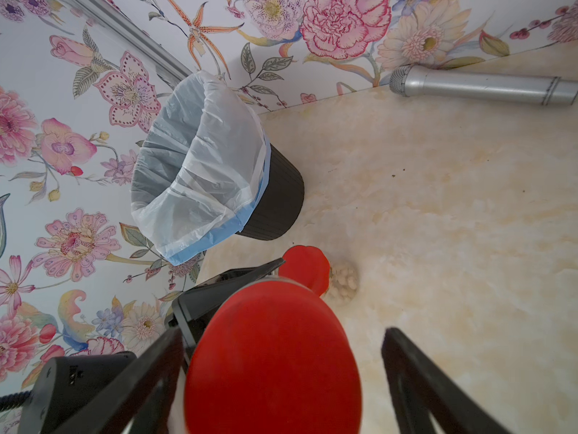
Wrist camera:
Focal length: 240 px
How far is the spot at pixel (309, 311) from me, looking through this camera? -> Roughly 99 mm
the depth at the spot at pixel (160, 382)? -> Roughly 83 mm
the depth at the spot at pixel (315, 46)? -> Roughly 447 mm
